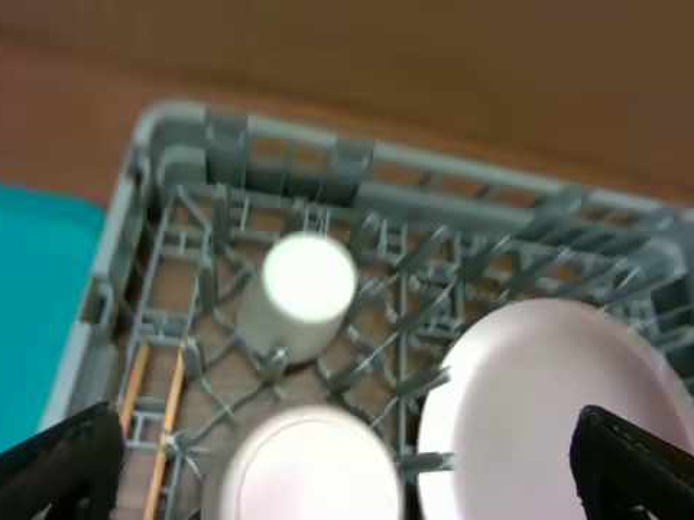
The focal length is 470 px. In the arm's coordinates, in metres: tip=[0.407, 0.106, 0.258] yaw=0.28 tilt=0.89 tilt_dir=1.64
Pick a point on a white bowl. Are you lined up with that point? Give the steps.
White bowl: at (305, 470)
Going straight down, the gripper lands at: (264, 457)
Error right in the image ≈ 0.023 m
Error up in the image ≈ -0.006 m
Image right, in the arm's axes = (cos(yaw), sin(yaw)) = (cos(0.28), sin(0.28)) = (0.961, 0.276)
Image up, in the arm's axes = (-sin(yaw), cos(yaw)) = (-0.276, 0.961)
Move = error right × image right + error up × image up = 0.023 × (0.961, 0.276) + (-0.006) × (-0.276, 0.961) = (0.024, 0.001) m
New position = tip + move = (0.407, 0.106) + (0.024, 0.001) = (0.431, 0.107) m
Length of the move = √(0.024² + 0.001²) = 0.024 m
Lined up (within 0.02 m)? 0.024 ≥ 0.02, so no
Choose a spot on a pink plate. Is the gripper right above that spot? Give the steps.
Pink plate: at (567, 405)
Going straight down, the gripper lands at: (264, 457)
Error right in the image ≈ 0.170 m
Error up in the image ≈ 0.029 m
Image right, in the arm's axes = (cos(yaw), sin(yaw)) = (cos(0.28), sin(0.28)) = (0.961, 0.276)
Image up, in the arm's axes = (-sin(yaw), cos(yaw)) = (-0.276, 0.961)
Move = error right × image right + error up × image up = 0.170 × (0.961, 0.276) + 0.029 × (-0.276, 0.961) = (0.155, 0.075) m
New position = tip + move = (0.407, 0.106) + (0.155, 0.075) = (0.562, 0.181) m
Length of the move = √(0.155² + 0.075²) = 0.172 m
Lined up (within 0.02 m)? 0.172 ≥ 0.02, so no
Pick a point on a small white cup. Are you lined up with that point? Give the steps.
Small white cup: at (308, 282)
Going straight down, the gripper lands at: (264, 457)
Error right in the image ≈ 0.017 m
Error up in the image ≈ 0.095 m
Image right, in the arm's axes = (cos(yaw), sin(yaw)) = (cos(0.28), sin(0.28)) = (0.961, 0.276)
Image up, in the arm's axes = (-sin(yaw), cos(yaw)) = (-0.276, 0.961)
Move = error right × image right + error up × image up = 0.017 × (0.961, 0.276) + 0.095 × (-0.276, 0.961) = (-0.010, 0.096) m
New position = tip + move = (0.407, 0.106) + (-0.010, 0.096) = (0.397, 0.202) m
Length of the move = √((-0.010)² + 0.096²) = 0.097 m
Lined up (within 0.02 m)? 0.097 ≥ 0.02, so no
